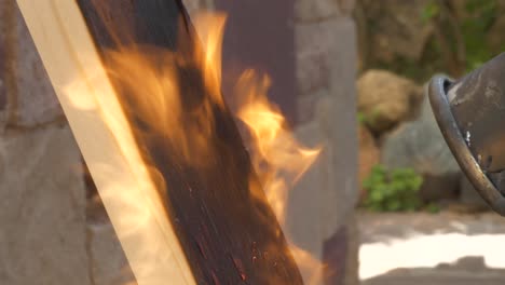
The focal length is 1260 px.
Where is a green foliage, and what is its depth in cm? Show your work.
Location: (393, 190)
Endpoints: (365, 189), (418, 190)
Apparent span = sqrt((418 - 365)^2 + (190 - 189)^2) = 53 px
Physical span: about 17.8 cm
Distance from the camera = focal length * physical span / apparent span = 1260 * 17.8 / 53 = 423.2 cm
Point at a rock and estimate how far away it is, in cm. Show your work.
Location: (423, 154)
Endpoints: (403, 124), (452, 197)
Apparent span = sqrt((452 - 403)^2 + (197 - 124)^2) = 88 px
Physical span: about 30.3 cm
Distance from the camera = focal length * physical span / apparent span = 1260 * 30.3 / 88 = 433.8 cm
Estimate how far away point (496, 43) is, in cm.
527.5
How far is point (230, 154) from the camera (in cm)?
184.8
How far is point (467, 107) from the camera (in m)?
1.871
